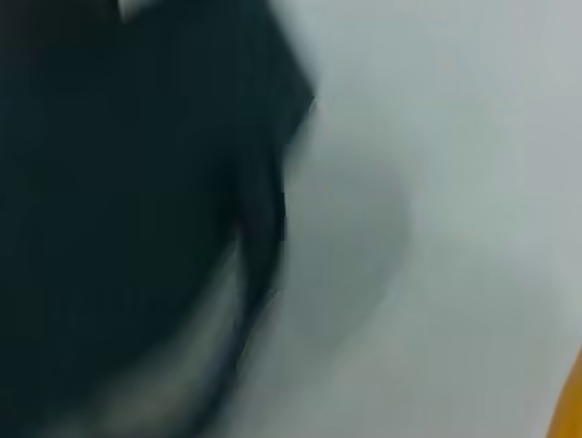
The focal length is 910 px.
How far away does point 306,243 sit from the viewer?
1.340ft

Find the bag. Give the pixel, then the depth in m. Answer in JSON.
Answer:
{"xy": [45, 235], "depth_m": 0.245}

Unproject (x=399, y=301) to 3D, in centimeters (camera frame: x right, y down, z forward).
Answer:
(4.5, 3.5, 37.7)

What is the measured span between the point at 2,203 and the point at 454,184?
0.234 meters

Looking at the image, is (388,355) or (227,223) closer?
(227,223)

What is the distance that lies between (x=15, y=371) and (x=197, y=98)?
3.60 inches

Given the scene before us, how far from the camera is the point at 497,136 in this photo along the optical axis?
432 mm

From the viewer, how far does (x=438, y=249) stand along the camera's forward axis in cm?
39.2

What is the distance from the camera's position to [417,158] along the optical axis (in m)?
0.431

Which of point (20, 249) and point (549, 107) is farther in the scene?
point (549, 107)

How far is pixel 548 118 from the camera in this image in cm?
43.4

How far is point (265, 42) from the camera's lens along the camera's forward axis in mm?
280

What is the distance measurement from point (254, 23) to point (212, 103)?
2.9 cm

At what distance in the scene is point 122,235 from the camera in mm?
263

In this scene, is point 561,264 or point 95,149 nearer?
point 95,149

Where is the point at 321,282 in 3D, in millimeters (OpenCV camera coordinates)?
(13, 27, 392)

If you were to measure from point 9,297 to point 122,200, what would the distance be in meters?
0.039

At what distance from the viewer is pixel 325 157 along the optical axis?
444 mm
